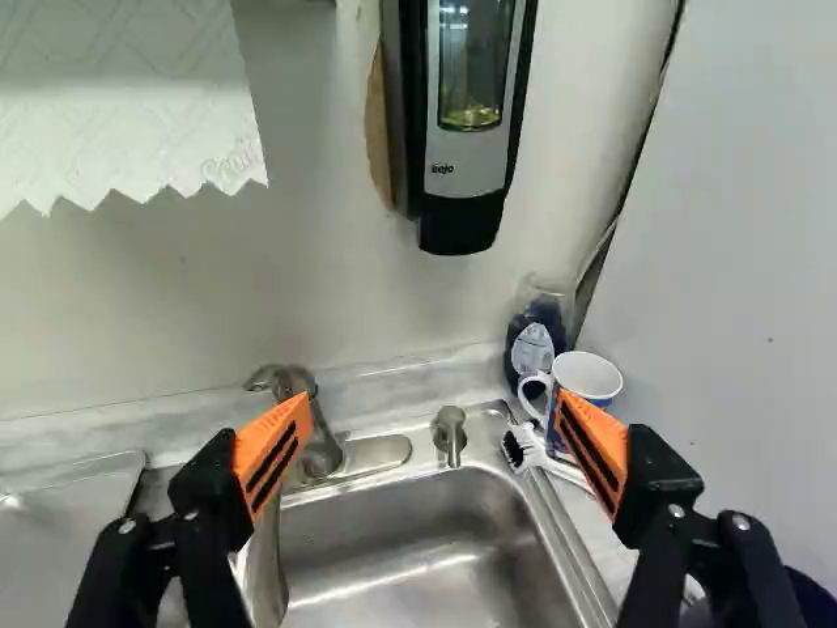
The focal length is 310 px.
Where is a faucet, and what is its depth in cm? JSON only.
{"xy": [449, 438], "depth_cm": 46.9}
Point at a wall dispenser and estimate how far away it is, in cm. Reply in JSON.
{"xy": [458, 55], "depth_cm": 23.1}
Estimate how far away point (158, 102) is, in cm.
14.3
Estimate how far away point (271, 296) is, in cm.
40.9
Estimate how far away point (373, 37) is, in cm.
28.4
